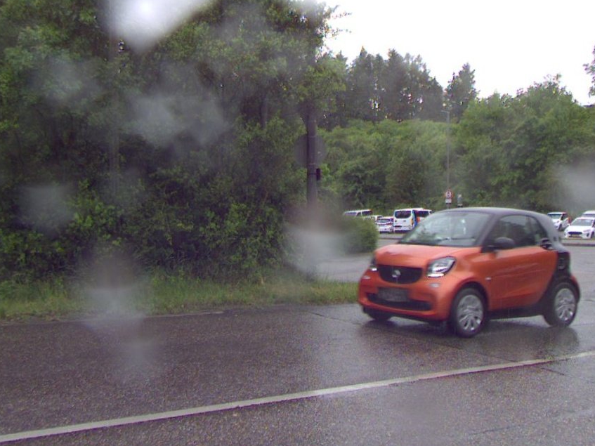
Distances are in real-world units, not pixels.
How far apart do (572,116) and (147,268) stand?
59.8 m

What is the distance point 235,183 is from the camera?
11.9 metres

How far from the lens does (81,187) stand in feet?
32.8

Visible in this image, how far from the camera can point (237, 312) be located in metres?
11.3

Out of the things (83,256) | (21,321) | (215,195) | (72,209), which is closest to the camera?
(21,321)

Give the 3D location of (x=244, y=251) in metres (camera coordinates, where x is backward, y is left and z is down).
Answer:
(-11.39, 0.90, 0.45)

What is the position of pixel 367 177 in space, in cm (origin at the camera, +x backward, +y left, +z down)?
(-7813, -779, -495)

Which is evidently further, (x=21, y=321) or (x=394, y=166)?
(x=394, y=166)

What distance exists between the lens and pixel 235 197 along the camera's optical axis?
11887mm

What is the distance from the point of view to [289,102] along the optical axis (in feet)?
39.2

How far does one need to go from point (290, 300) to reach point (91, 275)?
9.97 ft

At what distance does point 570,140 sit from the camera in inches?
2512

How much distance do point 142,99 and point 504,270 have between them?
709cm

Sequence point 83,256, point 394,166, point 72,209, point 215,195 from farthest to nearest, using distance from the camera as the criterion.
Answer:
point 394,166 → point 215,195 → point 83,256 → point 72,209

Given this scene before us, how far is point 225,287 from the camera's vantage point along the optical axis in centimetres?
1087

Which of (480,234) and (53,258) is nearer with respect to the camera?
(480,234)

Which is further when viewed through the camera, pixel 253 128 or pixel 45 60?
pixel 253 128

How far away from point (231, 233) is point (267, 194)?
5.36ft

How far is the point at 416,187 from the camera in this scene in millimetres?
74350

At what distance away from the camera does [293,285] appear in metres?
11.1

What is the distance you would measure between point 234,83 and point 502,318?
617cm

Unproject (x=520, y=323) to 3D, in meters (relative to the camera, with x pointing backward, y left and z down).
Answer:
(-9.15, -2.85, 1.23)

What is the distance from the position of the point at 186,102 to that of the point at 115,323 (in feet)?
13.6
